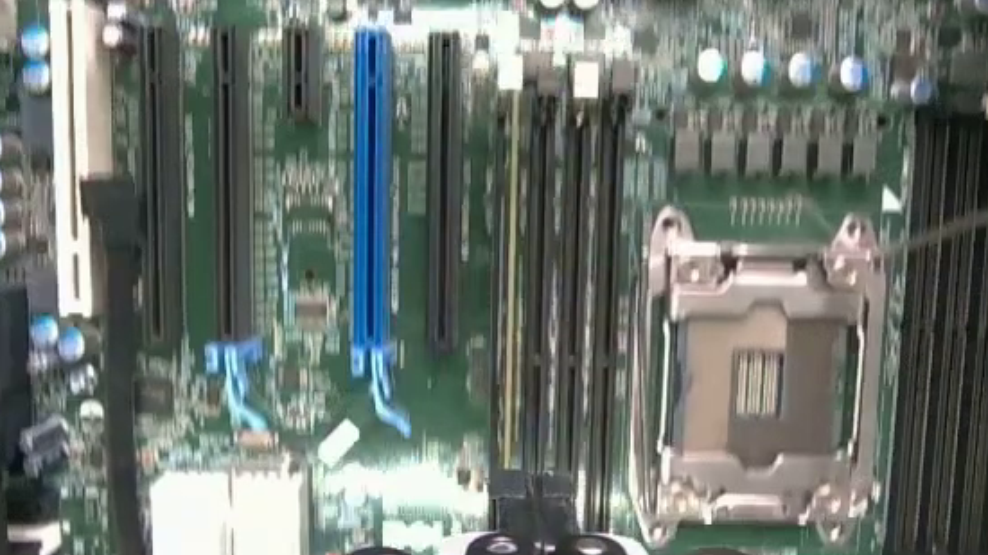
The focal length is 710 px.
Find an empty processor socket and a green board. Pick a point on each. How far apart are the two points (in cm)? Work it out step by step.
Empty processor socket: at (764, 378), depth: about 21.4 cm
Green board: at (320, 198), depth: about 20.9 cm
Gap across the image: about 14.4 cm
Depth gap = 21.4 - 20.9 = 0.5 cm
Total distance = sqrt(gap across the image^2 + depth gap^2) = sqrt(14.4^2 + 0.5^2) = 14.4 cm
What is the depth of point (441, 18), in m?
0.20
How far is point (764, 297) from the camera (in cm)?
20.8
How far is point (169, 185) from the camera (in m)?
0.20
